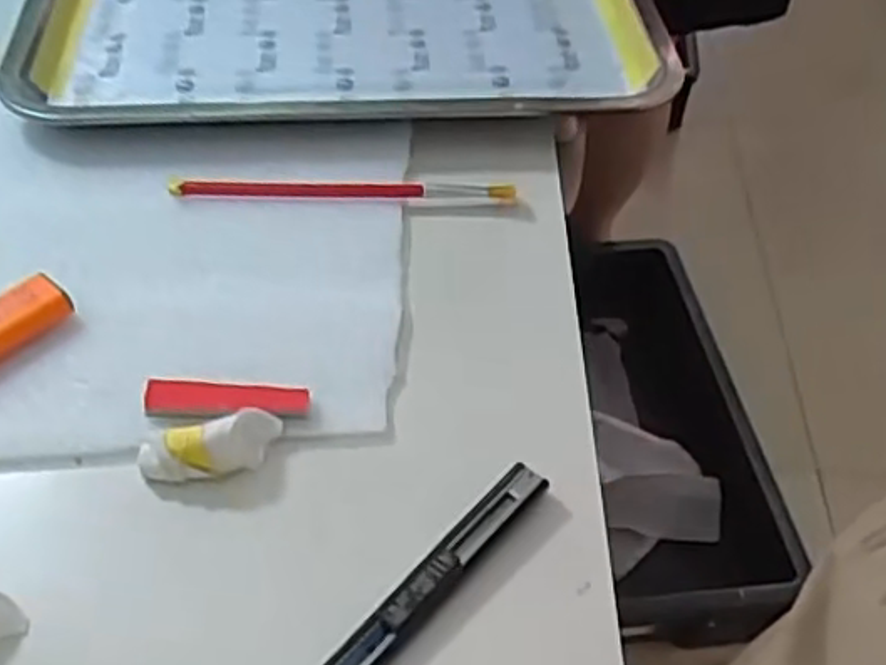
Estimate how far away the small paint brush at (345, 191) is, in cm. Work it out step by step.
Edges: (168, 186), (519, 195)
Real size across the view: about 16.7 cm
Size in the image = sqrt((519 - 168)^2 + (195 - 186)^2) = 351 px
Focal length: about 970 px
Depth = focal length * real size / size in the image = 970 * 16.7 / 351 = 46.2 cm
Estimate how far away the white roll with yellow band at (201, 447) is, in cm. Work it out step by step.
Edges: (137, 465), (282, 428)
Real size across the view: about 5.7 cm
Size in the image = sqrt((282 - 137)^2 + (465 - 428)^2) = 150 px
Depth = focal length * real size / size in the image = 970 * 5.7 / 150 = 36.9 cm
